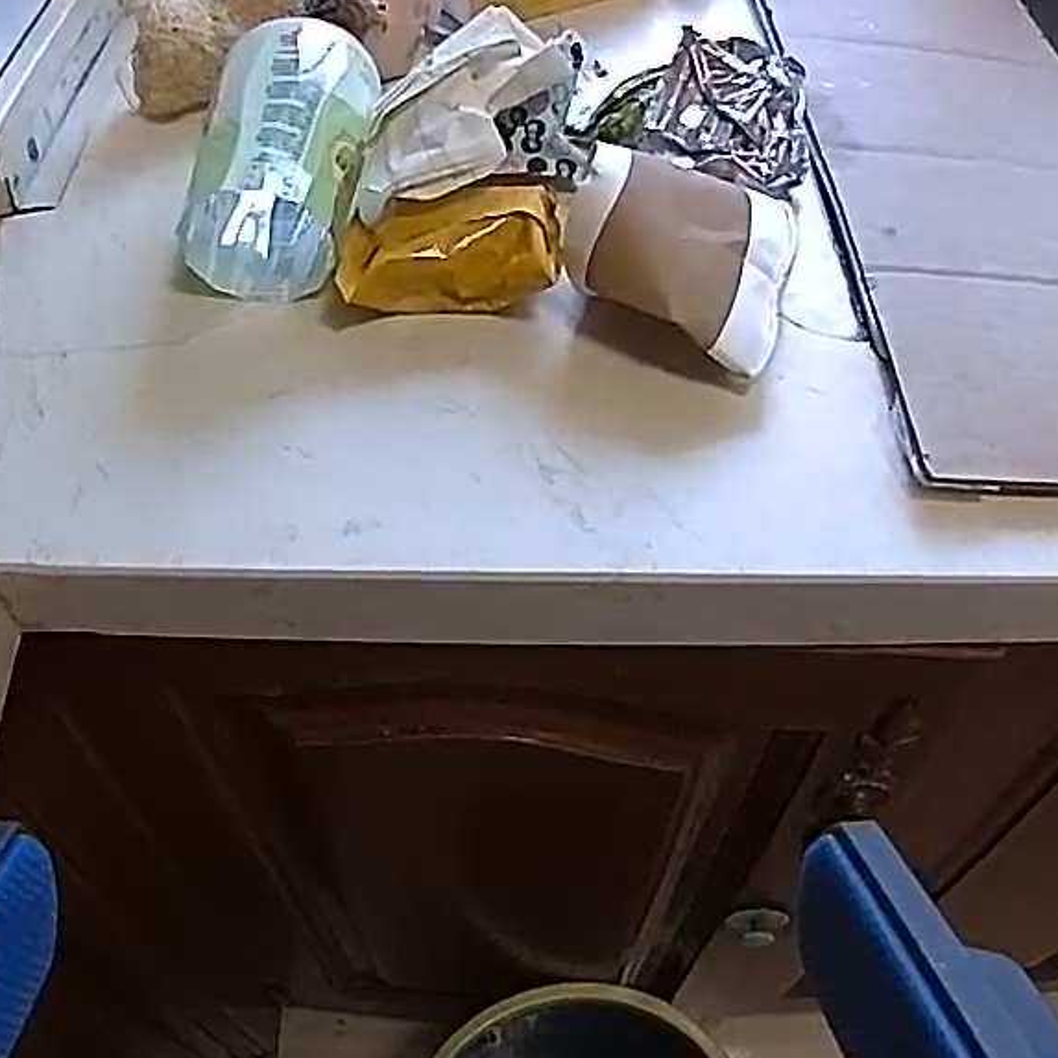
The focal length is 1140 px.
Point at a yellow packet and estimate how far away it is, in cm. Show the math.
Location: (451, 244)
Opposite edges: (337, 249), (559, 244)
Span in pixels = √((559 - 337)² + (249 - 244)²) = 222 px
Actual span ≈ 7.7 cm
Distance = focal length × actual span / span in pixels = 1140 × 7.7 / 222 = 39.5 cm
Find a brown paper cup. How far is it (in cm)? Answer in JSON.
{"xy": [682, 244], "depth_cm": 36.4}
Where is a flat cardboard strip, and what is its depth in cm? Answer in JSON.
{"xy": [996, 198], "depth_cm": 41.9}
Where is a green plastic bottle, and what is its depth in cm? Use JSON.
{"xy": [279, 161], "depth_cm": 37.7}
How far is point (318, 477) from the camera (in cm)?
36.3
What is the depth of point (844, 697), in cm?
38.4
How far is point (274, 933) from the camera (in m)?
0.737
